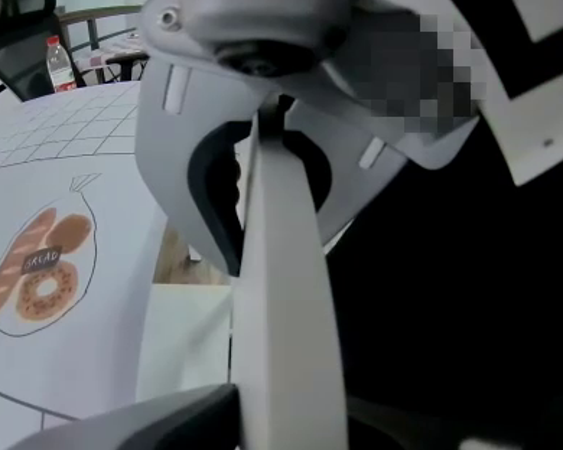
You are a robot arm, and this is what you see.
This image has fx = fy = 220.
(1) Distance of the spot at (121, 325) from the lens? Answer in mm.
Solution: 119mm
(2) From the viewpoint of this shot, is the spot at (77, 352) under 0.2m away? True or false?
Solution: True
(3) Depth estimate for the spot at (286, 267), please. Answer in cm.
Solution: 7cm
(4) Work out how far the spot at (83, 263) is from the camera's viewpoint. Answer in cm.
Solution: 14cm
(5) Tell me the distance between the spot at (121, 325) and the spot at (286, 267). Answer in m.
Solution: 0.14m
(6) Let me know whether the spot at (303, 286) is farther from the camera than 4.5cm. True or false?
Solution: True
